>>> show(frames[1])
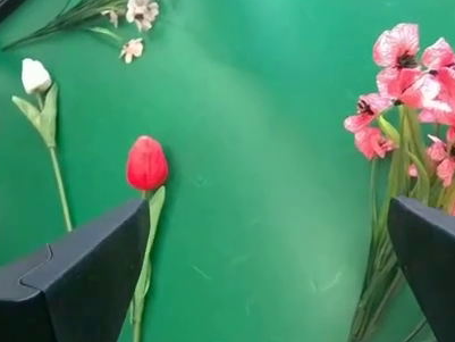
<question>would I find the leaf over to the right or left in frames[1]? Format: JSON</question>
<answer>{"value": "left"}</answer>
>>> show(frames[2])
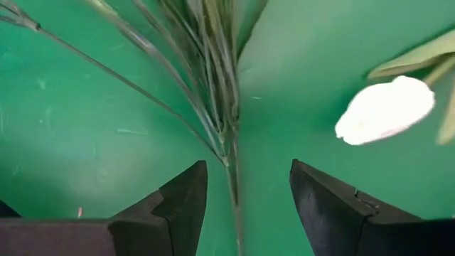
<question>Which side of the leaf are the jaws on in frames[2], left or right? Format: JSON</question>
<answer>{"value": "left"}</answer>
